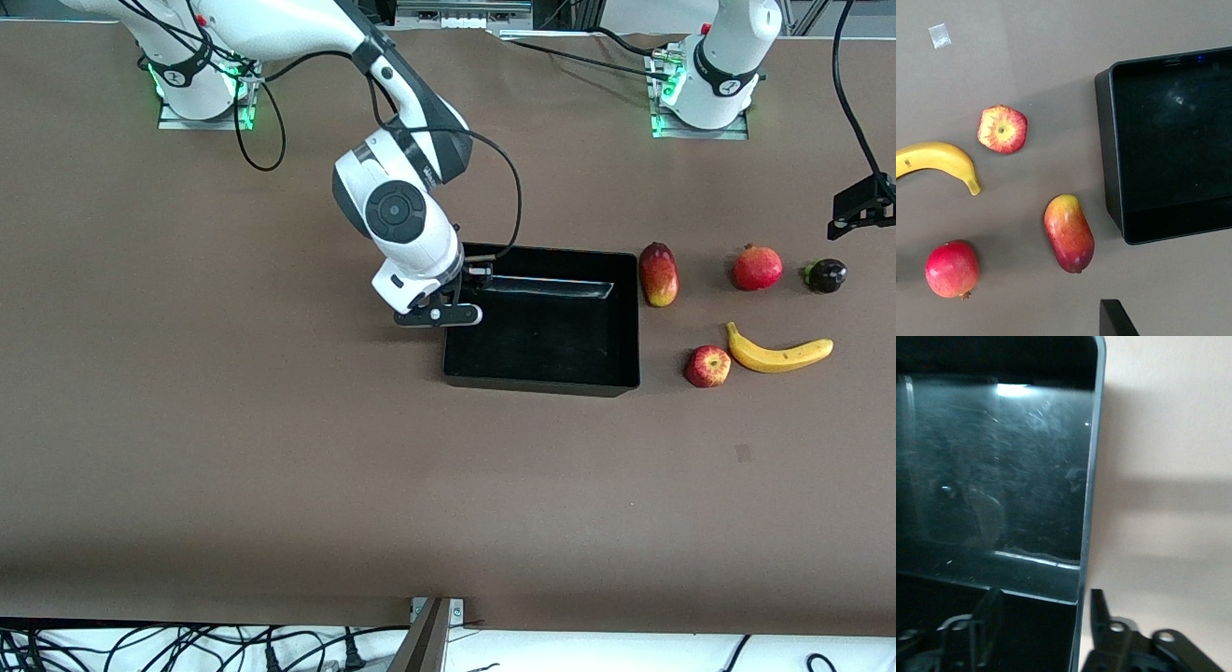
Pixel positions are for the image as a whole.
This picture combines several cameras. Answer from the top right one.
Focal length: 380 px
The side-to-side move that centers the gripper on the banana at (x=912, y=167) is 131 mm to the left.
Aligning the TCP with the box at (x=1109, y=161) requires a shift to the right.
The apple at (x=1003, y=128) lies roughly 358 mm from the fingertips.
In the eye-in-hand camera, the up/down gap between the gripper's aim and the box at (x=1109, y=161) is 33 mm up.
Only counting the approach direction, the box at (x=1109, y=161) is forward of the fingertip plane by 386 mm.
